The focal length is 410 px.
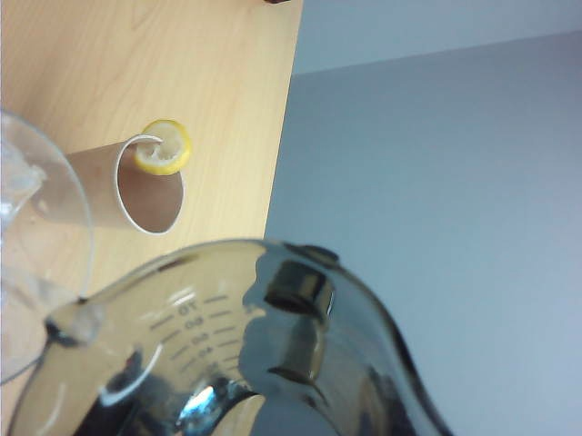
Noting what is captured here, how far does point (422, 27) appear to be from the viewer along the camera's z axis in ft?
6.526

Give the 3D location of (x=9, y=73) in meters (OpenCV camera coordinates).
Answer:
(-0.208, -0.104, 0.300)

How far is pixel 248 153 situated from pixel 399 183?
124.1cm

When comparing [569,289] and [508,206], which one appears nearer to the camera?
[569,289]

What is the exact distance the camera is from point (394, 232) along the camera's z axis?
1.687m

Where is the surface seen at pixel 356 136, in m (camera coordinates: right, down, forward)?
(0.293, -0.392, 2.027)

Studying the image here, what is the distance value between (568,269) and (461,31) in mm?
1210

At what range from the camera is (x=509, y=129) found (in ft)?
5.522

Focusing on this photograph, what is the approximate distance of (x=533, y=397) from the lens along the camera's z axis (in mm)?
1246

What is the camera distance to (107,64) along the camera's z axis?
0.391m

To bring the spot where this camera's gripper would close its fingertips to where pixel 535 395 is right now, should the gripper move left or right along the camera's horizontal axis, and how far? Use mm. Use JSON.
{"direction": "right", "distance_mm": 727}

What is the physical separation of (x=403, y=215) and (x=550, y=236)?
51.9cm

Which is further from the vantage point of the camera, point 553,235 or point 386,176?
point 386,176

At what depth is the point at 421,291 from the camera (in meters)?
1.525

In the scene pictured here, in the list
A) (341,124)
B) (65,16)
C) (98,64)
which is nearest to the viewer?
(65,16)

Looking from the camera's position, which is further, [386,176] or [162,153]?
[386,176]

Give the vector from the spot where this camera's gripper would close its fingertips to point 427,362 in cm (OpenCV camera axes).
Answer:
(45.3, 45.7, 130.5)

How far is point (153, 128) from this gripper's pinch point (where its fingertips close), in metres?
0.267

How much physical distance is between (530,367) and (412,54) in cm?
154.8

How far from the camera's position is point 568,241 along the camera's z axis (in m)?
1.404

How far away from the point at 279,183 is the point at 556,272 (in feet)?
4.000

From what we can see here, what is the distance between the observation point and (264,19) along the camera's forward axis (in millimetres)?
741

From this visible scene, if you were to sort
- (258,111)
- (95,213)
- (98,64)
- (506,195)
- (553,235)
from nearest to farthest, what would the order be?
(95,213), (98,64), (258,111), (553,235), (506,195)

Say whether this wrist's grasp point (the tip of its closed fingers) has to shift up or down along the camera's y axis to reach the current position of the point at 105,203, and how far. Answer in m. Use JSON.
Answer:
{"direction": "up", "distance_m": 0.046}

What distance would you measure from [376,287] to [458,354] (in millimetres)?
367

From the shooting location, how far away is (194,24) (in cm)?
53.0

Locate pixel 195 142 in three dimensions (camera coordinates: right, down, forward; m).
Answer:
(-0.127, -0.094, 0.524)
